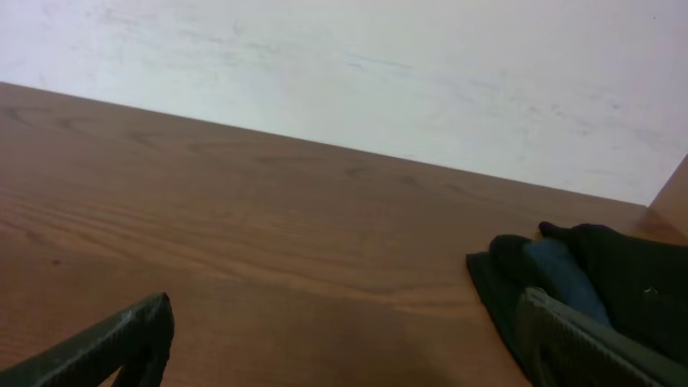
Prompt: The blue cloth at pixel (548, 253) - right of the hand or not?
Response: Yes

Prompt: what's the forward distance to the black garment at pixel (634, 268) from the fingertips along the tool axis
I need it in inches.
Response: 9.8 in

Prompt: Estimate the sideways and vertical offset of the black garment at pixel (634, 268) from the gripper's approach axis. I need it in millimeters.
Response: Right by 329 mm and down by 168 mm

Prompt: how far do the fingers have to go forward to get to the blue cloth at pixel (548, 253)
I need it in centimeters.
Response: 26.7 cm

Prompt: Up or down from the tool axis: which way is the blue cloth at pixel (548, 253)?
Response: Down

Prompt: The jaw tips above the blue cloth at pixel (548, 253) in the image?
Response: No

